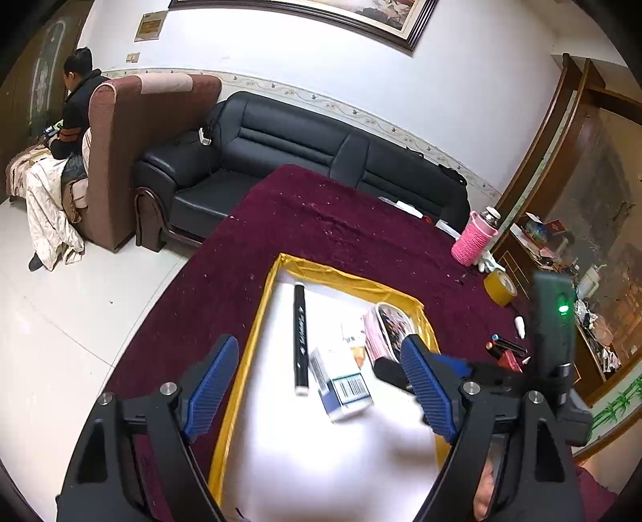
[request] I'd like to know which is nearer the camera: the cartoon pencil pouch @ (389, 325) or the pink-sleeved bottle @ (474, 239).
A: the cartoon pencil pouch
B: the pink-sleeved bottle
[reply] A
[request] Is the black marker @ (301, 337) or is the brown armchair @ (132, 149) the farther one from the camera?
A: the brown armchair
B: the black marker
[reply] A
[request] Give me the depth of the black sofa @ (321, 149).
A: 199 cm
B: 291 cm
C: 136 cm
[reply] C
